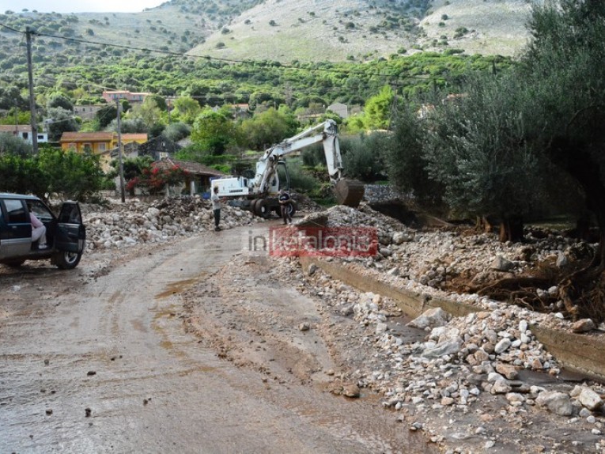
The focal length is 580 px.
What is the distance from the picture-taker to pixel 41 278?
1270cm

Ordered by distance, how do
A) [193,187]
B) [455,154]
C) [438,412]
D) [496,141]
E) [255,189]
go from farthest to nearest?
1. [193,187]
2. [255,189]
3. [455,154]
4. [496,141]
5. [438,412]

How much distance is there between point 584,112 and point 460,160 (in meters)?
3.12

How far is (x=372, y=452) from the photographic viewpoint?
15.2ft

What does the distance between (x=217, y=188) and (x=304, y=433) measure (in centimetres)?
2840

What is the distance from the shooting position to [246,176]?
33295 mm

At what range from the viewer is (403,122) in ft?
72.2

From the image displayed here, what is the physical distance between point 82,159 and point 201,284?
61.7 feet

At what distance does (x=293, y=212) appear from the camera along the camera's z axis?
30.3 m

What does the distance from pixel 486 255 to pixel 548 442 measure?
1017cm

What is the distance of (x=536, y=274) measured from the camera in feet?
33.6

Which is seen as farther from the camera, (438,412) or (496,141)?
(496,141)

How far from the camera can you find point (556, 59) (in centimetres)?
1030

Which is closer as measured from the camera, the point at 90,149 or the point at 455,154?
the point at 455,154

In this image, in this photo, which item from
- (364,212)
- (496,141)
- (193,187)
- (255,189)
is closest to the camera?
(496,141)

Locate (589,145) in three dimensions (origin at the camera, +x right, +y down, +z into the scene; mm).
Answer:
(4887, -1380, 9749)

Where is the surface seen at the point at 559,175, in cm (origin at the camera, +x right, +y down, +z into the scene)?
(526, -106, 1172)

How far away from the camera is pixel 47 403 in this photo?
551 cm

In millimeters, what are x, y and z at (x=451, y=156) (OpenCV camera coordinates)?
(3569, -1699, 13790)

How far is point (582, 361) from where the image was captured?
20.4ft

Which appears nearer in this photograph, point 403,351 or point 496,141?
point 403,351

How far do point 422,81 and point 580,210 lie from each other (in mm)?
54910

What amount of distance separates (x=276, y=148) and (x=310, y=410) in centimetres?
2530
